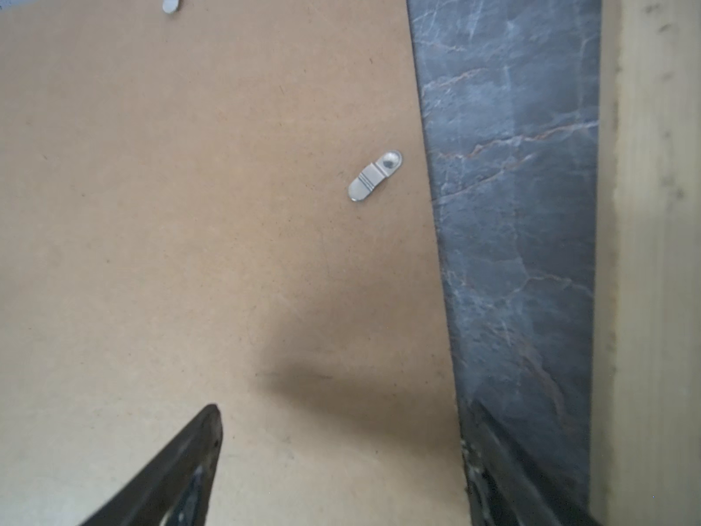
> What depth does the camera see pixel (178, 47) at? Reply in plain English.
Looking through the camera, pixel (178, 47) is about 14.5 cm away.
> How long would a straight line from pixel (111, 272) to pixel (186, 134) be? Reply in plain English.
The distance of pixel (111, 272) from pixel (186, 134) is about 7.6 cm.
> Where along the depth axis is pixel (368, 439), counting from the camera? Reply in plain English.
Measured from the camera, pixel (368, 439) is 11.3 cm away.
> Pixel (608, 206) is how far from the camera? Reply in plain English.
The z-distance from the camera to pixel (608, 206) is 8.2 cm.
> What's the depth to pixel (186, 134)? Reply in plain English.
The z-distance from the camera to pixel (186, 134) is 14.0 cm.
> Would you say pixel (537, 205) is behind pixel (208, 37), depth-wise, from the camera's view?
no
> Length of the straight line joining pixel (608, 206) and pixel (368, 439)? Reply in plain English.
A straight line from pixel (608, 206) to pixel (368, 439) would be 10.2 cm long.
